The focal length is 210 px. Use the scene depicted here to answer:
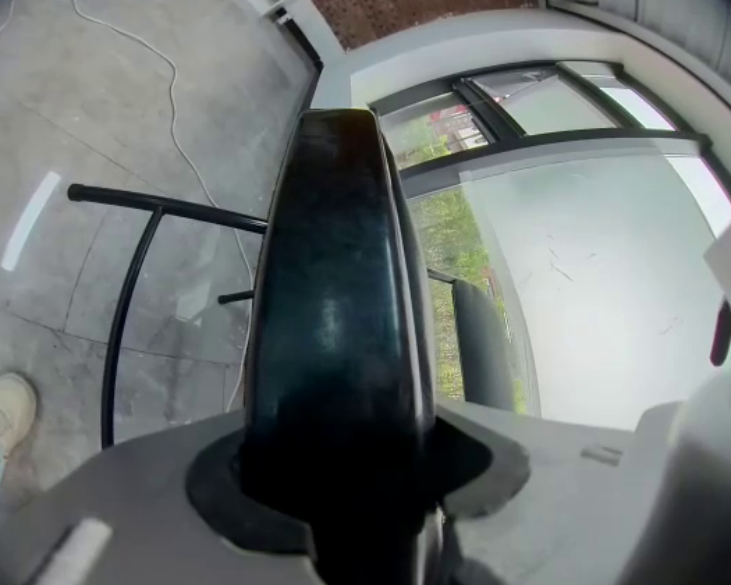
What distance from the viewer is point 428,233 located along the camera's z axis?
873mm

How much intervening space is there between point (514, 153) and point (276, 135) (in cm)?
109.0

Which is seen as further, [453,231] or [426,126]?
[426,126]

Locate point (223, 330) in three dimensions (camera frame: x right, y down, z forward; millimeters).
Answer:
(-388, 107, 501)

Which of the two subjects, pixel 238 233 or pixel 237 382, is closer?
pixel 237 382

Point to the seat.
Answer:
(333, 339)

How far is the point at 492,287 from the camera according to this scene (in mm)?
684

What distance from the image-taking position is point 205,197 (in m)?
0.496

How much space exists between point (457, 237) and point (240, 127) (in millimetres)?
1005

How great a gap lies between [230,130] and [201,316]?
0.708m

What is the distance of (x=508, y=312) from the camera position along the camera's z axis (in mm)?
625

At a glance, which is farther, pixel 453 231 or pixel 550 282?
pixel 453 231

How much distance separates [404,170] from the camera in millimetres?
863

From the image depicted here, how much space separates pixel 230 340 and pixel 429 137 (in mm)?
1552

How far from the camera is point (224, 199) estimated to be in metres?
0.563

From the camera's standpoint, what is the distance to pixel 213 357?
1.507 ft

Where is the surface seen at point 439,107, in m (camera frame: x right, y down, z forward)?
(0.544, -1.323, 1.173)

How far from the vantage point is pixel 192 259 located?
0.452m
